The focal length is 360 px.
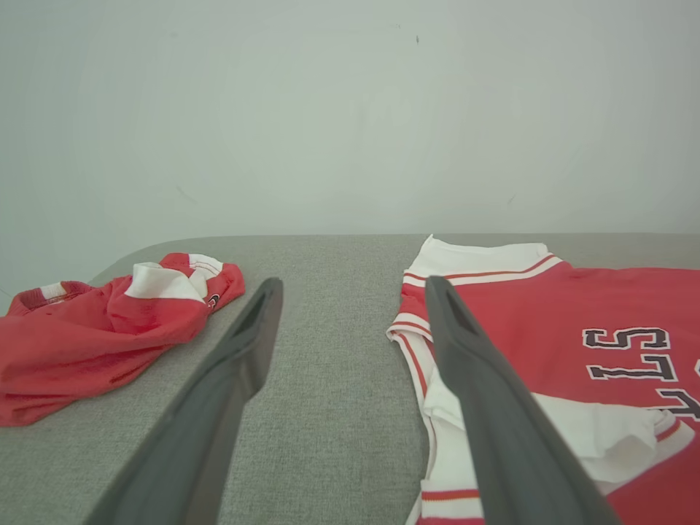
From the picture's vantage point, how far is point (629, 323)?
28.3 centimetres

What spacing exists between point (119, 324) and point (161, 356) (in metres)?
0.04

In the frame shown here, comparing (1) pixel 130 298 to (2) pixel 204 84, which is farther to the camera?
(2) pixel 204 84

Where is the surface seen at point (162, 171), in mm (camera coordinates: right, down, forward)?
(-320, -156, 605)

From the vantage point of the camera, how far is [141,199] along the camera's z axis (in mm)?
625

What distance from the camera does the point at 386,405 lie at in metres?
0.23

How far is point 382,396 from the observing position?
233 millimetres

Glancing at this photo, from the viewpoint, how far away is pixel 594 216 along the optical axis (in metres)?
0.64

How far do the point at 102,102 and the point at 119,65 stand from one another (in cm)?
6.6

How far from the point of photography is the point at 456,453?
0.18m

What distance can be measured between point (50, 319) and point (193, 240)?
0.29 m

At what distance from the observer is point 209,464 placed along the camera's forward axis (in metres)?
0.06

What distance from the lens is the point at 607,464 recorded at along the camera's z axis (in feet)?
0.56

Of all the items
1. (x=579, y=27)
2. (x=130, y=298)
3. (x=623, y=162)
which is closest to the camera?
(x=130, y=298)

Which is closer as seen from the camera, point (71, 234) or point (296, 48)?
point (296, 48)

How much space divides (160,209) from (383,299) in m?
0.50

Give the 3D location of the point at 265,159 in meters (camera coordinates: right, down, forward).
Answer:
(-0.141, -0.173, 0.598)

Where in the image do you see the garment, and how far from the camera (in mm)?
(612, 321), 286 mm
